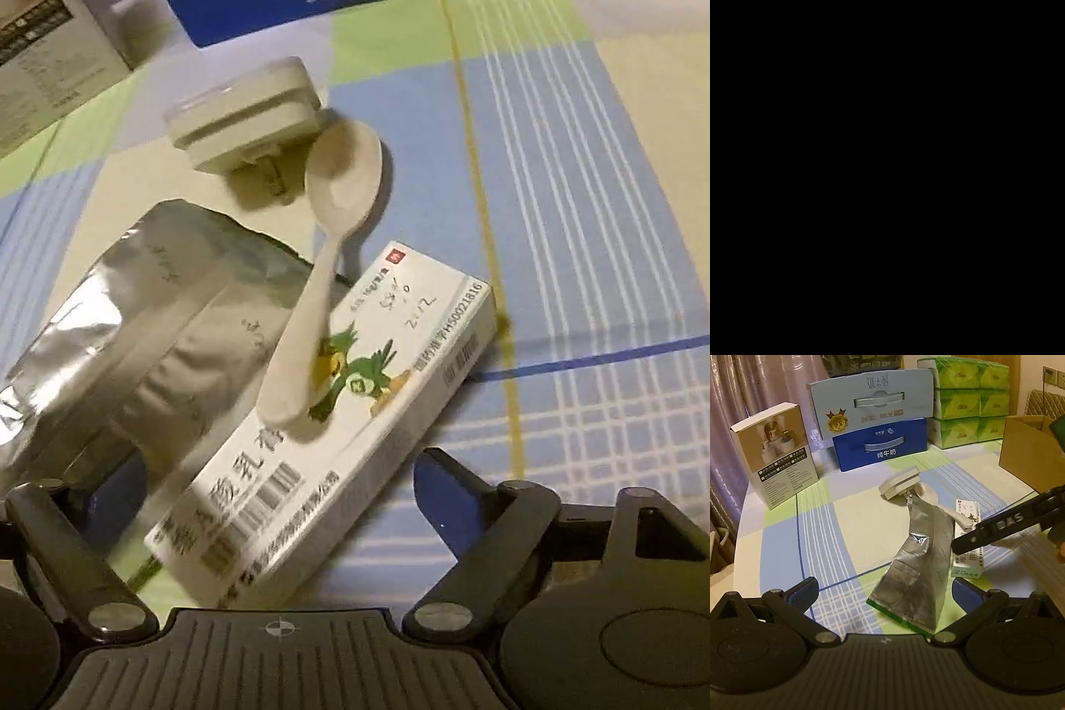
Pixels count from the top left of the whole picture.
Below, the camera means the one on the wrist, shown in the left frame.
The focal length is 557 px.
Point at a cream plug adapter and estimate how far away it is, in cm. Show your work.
Position in the image: (239, 118)
Opposite edges: (183, 151), (314, 88)
Size in pixels = sqrt((314 - 183)**2 + (151 - 88)**2) = 145 px
True size ~ 5.8 cm
Depth = focal length * true size / size in pixels = 557 * 5.8 / 145 = 22.3 cm
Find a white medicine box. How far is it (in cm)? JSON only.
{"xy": [333, 426], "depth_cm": 15.0}
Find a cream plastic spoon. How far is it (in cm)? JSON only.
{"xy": [325, 270], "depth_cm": 18.3}
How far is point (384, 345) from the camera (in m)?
0.155
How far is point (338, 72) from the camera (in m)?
0.275
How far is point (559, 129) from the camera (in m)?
0.202
